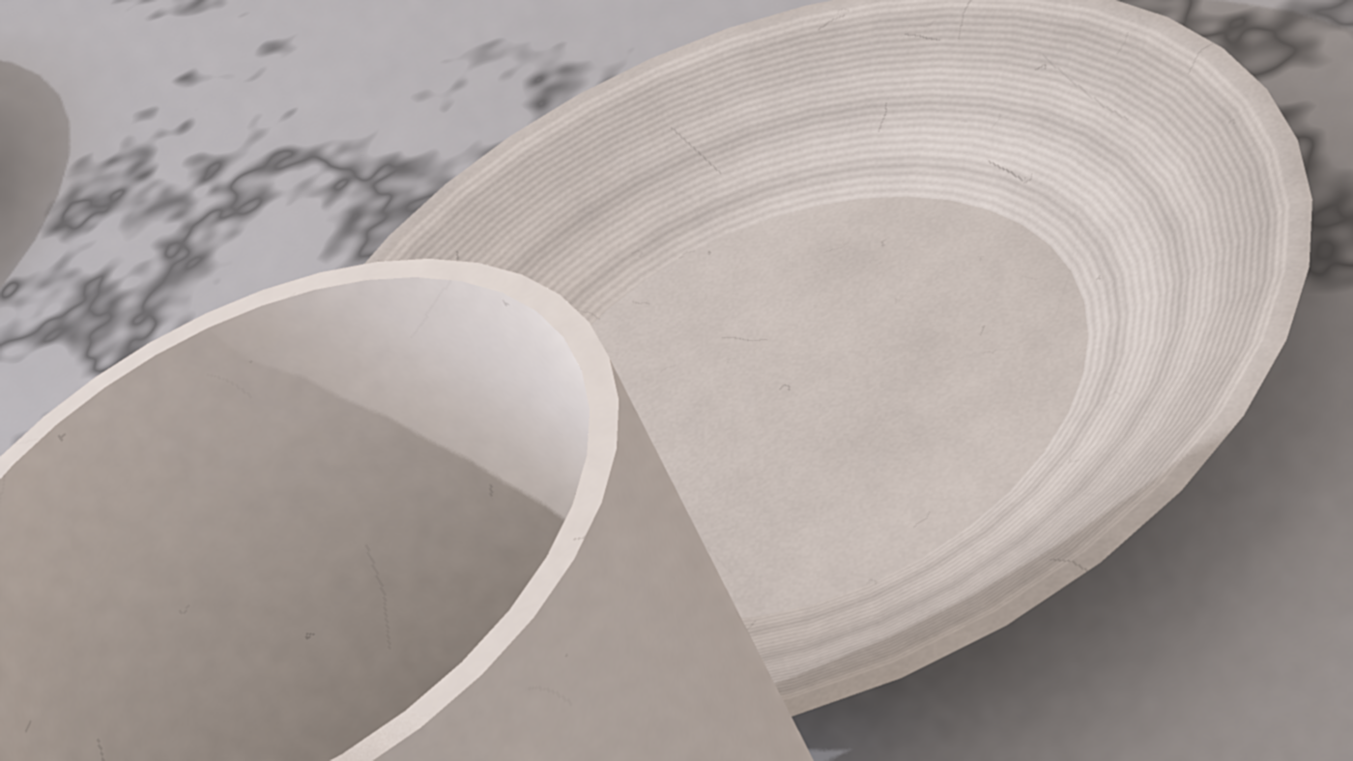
the plate @ x=910, y=297-the point at x=178, y=523 closer to camera ... the point at x=178, y=523
depth to the point at x=331, y=714 ... 305 millimetres
farther from lens, the point at x=1116, y=526 or the point at x=462, y=177 ... the point at x=462, y=177
